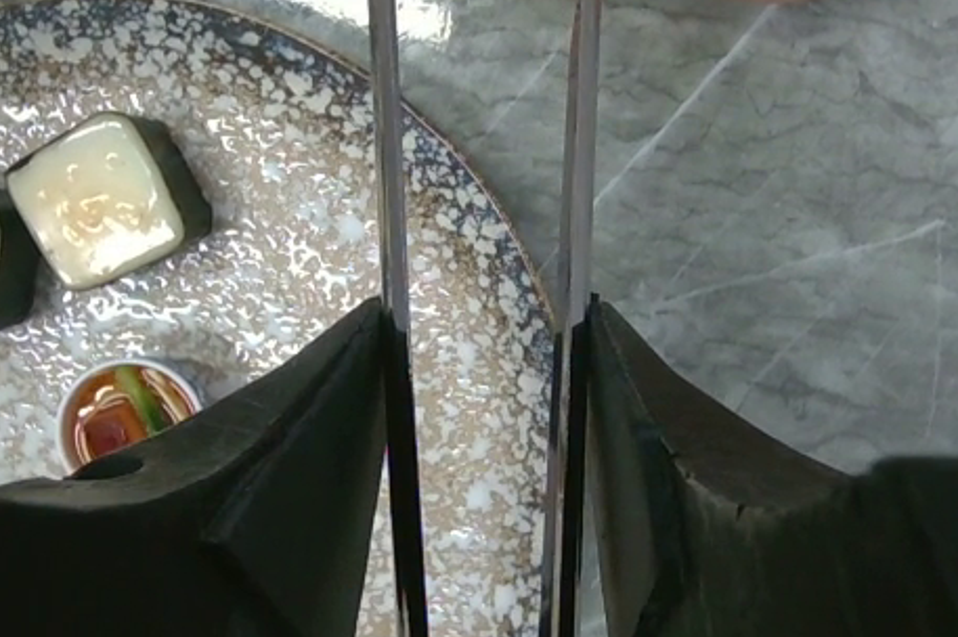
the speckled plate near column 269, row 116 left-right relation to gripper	left
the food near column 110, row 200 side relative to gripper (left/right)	left
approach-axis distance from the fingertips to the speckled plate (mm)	96
